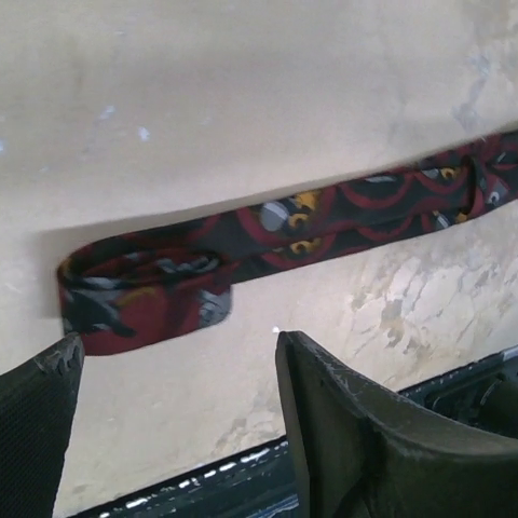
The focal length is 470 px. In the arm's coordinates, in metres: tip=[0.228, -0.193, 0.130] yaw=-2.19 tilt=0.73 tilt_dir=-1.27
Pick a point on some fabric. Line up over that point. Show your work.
Fabric: at (147, 281)
Spot straight below the gripper: (117, 280)
Error right in the picture ≈ 0.013 m
Error up in the picture ≈ -0.002 m
Picture right, in the arm's axes = (cos(yaw), sin(yaw)) = (cos(-2.19), sin(-2.19)) = (-0.580, -0.814)
Picture up, in the arm's axes = (-sin(yaw), cos(yaw)) = (0.814, -0.580)
Move = error right * picture right + error up * picture up = 0.013 * (-0.580, -0.814) + (-0.002) * (0.814, -0.580) = (-0.009, -0.009) m
Goal = tip + move = (0.228, -0.193) + (-0.009, -0.009) = (0.219, -0.202) m
Distance to move = sqrt((-0.009)^2 + (-0.009)^2) = 0.013 m
Already lined up (within 0.02 m)? 0.013 < 0.02, so yes
